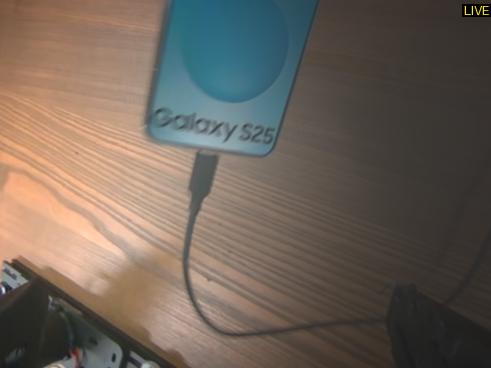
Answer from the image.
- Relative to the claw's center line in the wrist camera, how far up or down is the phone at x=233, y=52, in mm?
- 53 mm up
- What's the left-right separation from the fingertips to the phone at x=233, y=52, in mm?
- 6 mm to the right
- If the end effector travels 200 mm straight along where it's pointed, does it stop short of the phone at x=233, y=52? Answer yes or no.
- no
